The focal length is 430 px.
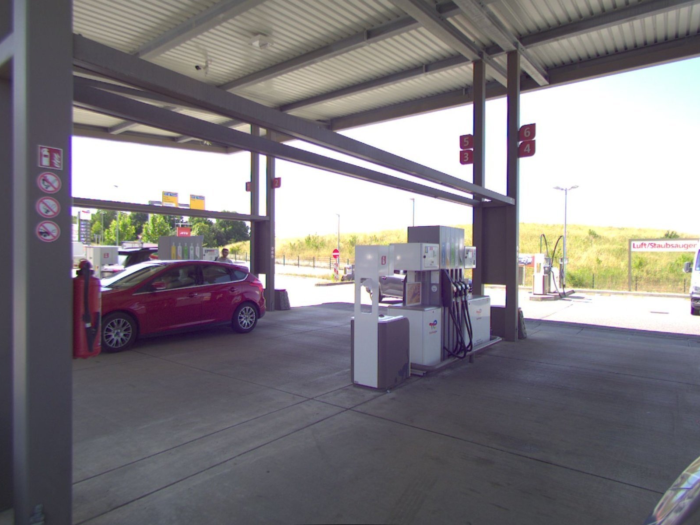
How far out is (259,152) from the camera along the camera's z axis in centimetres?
425

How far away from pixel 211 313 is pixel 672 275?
142 feet

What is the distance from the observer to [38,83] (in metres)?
2.03

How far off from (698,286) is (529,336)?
837 centimetres

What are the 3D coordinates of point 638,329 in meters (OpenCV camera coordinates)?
(6.77, 1.51, 10.24)

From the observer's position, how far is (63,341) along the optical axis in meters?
6.45

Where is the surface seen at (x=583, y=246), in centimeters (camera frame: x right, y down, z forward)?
(2594, -165, 4830)

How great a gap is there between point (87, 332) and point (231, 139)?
176 inches

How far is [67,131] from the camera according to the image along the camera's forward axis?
2.16m

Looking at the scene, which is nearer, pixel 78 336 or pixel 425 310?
pixel 425 310

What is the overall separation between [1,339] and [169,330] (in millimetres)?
3093

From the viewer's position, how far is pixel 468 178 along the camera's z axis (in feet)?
21.1

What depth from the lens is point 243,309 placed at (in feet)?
30.6

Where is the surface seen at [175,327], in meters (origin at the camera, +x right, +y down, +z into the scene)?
(-3.10, 1.11, 7.70)

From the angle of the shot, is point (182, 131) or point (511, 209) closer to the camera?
point (182, 131)

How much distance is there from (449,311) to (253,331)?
175 inches

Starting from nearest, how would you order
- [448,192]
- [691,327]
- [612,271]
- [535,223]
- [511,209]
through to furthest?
[448,192], [511,209], [691,327], [612,271], [535,223]

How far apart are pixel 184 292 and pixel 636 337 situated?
9.28 meters

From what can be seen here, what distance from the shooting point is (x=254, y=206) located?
1308 centimetres

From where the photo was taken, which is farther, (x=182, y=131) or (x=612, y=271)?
(x=612, y=271)

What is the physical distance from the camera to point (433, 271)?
6.26m

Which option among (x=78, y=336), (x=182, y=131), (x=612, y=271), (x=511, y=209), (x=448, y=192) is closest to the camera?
(x=182, y=131)

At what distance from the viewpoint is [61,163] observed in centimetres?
217
